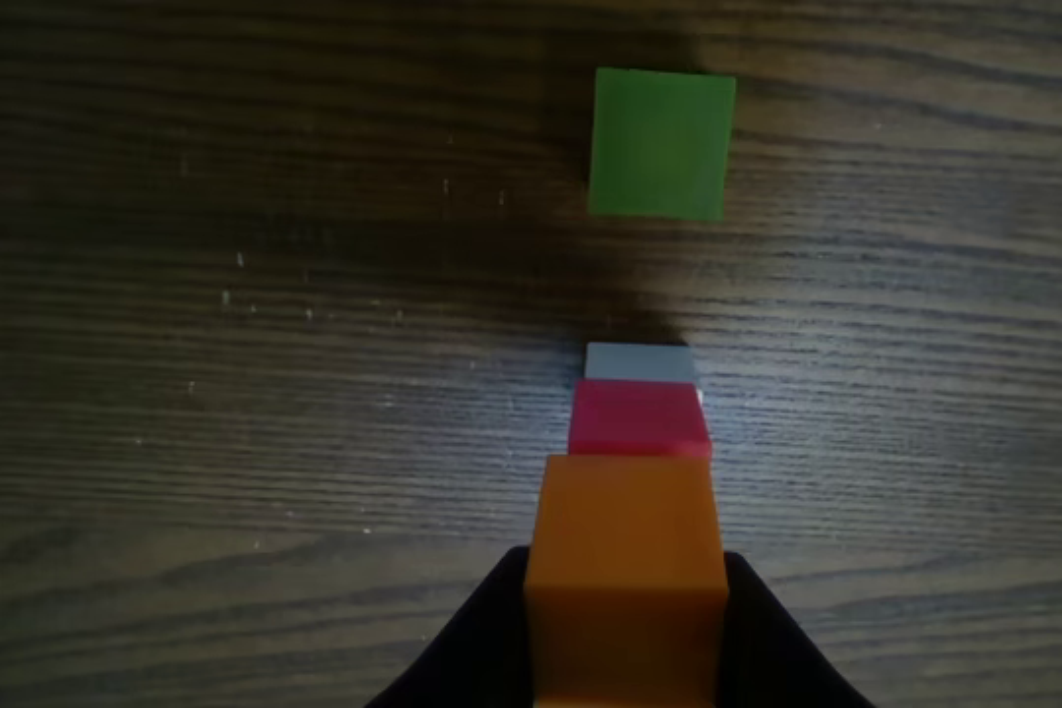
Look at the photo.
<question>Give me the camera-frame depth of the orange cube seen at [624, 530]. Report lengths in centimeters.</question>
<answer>around 8.8 cm</answer>
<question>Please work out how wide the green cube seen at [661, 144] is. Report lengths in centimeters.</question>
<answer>around 2.6 cm</answer>
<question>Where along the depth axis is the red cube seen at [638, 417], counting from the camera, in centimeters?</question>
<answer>around 12.5 cm</answer>
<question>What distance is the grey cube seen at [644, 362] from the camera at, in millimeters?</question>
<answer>around 153 mm</answer>
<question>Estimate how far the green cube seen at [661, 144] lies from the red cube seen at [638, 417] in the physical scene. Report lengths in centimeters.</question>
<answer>around 5.3 cm</answer>
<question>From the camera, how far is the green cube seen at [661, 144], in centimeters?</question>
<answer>around 12.3 cm</answer>
